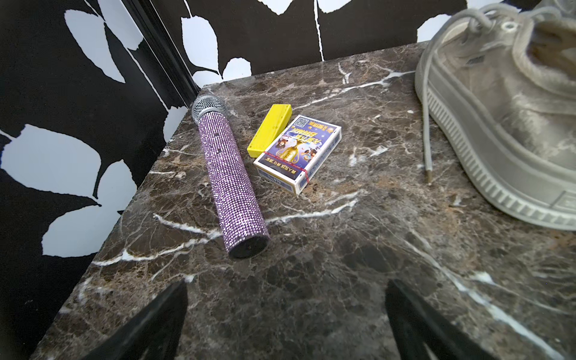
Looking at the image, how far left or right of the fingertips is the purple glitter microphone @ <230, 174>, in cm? Left 5.1 centimeters.
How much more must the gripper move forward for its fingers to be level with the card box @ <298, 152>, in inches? 5.6 inches.
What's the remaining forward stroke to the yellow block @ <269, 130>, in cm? 19.5 centimeters.
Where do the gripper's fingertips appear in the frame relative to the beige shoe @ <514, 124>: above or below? Below.
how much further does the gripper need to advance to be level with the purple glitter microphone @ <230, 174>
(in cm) 11.2 centimeters.
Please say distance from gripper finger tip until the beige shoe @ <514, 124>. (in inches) 6.9 inches.
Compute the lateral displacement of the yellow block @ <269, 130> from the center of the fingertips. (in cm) Left 1.7 centimeters.
